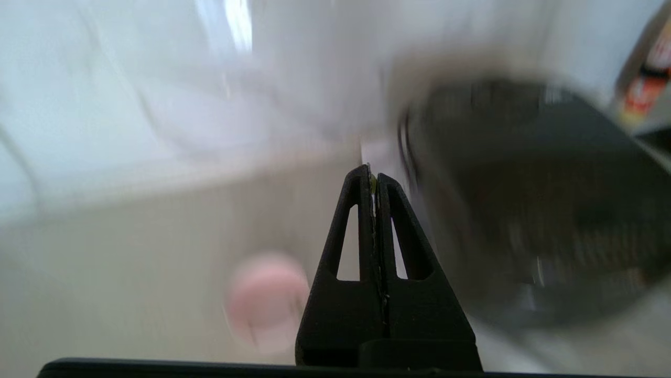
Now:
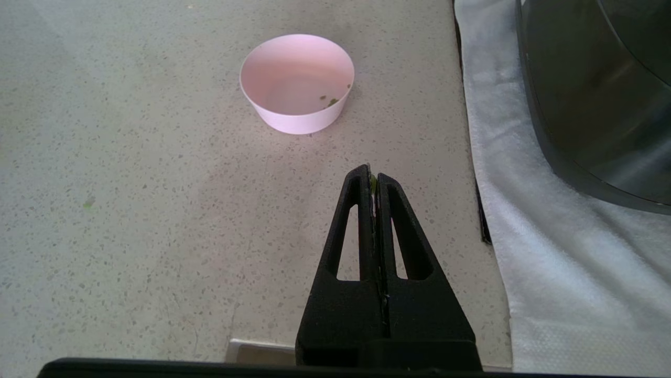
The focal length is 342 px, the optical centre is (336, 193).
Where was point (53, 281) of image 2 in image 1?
out of view
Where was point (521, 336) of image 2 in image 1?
out of view
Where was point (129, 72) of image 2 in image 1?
[144, 336]
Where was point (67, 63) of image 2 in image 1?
[91, 343]
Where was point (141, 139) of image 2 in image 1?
out of view
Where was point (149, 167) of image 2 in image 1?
out of view
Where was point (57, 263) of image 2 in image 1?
out of view
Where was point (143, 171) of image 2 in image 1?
out of view
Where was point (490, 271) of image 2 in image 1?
out of view
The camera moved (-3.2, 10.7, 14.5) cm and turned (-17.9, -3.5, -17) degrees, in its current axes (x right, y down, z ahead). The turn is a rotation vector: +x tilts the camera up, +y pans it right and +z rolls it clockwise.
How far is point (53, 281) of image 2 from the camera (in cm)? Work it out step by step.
Same point in image 1: out of view, so can't triangulate
Depth ≈ 29.4 cm
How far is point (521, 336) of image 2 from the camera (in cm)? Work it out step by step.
Same point in image 1: out of view, so can't triangulate
Depth ≈ 27.1 cm
